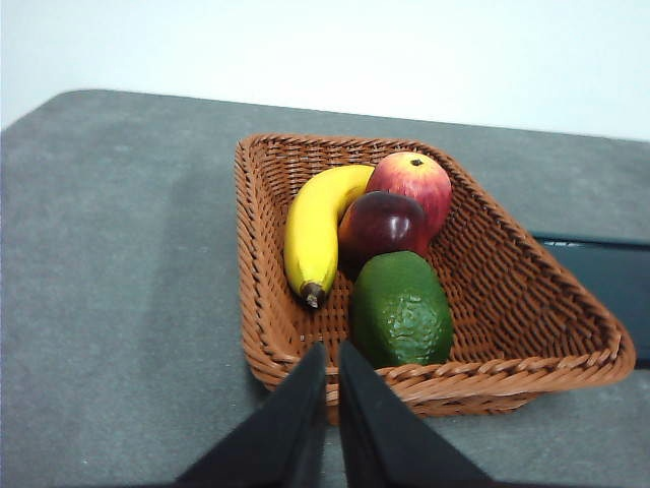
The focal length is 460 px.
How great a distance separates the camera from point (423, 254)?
33.1 centimetres

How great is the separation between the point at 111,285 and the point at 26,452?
0.128 metres

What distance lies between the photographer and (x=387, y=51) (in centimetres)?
70.1

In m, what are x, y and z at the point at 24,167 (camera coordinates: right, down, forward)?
(-0.302, -0.076, 0.455)

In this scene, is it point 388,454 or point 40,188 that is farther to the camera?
point 40,188

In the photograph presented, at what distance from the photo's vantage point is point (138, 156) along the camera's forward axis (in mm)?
509

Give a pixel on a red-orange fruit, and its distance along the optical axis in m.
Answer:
(411,183), 0.353 m

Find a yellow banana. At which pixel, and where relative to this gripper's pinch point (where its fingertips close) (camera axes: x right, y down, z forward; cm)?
(316, 229), offset (-1.2, -4.0, 20.1)

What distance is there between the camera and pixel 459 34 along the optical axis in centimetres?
69.6

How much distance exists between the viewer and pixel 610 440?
0.869ft

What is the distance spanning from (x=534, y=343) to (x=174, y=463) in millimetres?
213

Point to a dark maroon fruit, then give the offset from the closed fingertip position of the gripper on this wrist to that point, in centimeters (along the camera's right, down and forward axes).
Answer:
(383, 225), offset (3.4, -4.3, 19.0)

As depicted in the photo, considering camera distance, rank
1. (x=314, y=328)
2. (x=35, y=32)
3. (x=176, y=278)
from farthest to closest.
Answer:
(x=35, y=32) > (x=176, y=278) > (x=314, y=328)

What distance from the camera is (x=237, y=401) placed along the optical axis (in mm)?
256

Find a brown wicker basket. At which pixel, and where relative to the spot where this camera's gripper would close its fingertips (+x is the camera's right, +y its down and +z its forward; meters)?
[508, 295], offset (0.117, 0.005, 0.188)

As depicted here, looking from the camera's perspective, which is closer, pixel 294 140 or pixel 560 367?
pixel 560 367

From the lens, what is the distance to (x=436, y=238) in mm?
404

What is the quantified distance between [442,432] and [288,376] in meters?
0.186

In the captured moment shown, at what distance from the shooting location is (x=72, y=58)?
0.655 metres

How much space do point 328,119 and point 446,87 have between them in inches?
7.88

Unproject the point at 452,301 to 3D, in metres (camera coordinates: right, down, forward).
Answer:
(0.088, 0.042, 0.340)
